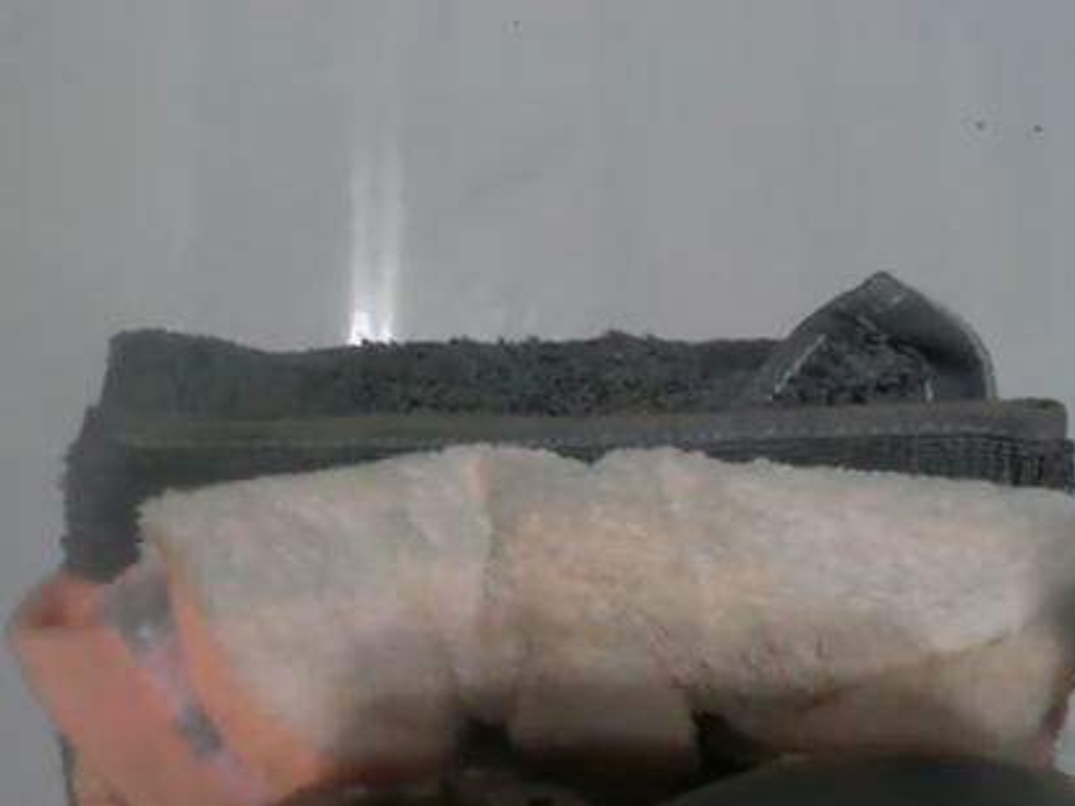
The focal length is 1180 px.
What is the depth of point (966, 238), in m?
0.267
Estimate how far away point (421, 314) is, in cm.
26.5
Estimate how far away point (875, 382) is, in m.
0.217
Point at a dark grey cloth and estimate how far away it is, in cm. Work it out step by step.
Pixel: (864, 392)
Opposite edges: (69, 461), (989, 374)
Span in pixels = √((989 - 69)² + (461 - 374)²) = 924 px
Real span ≈ 16.4 cm
Depth = focal length × real span / span in pixels = 1180 × 16.4 / 924 = 20.9 cm
